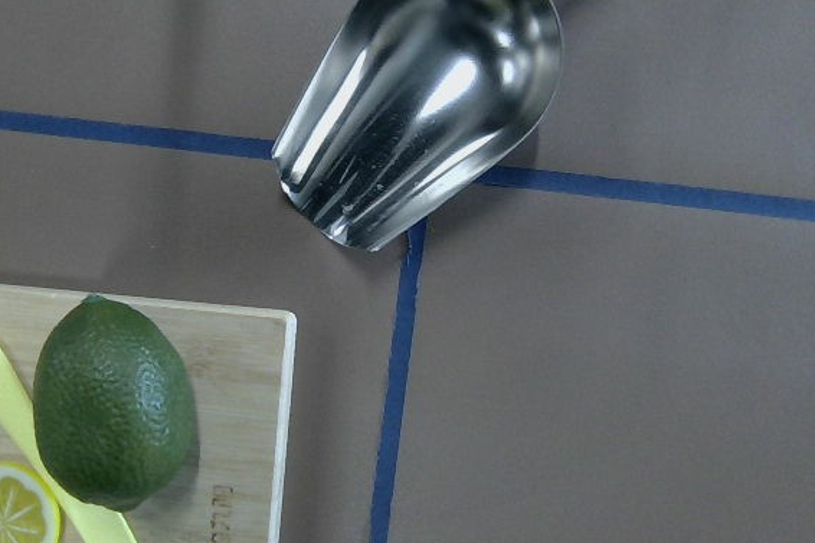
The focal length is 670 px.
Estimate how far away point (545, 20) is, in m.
0.28
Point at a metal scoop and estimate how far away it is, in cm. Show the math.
Position in the image: (435, 78)
Edges: (357, 2), (541, 116)
Span in pixels = √((541 − 357)² + (116 − 2)²) = 216 px
Real span ≈ 9.6 cm
Distance = focal length × real span / span in pixels = 670 × 9.6 / 216 = 29.8 cm
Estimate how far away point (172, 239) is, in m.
0.34
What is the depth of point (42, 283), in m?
0.35
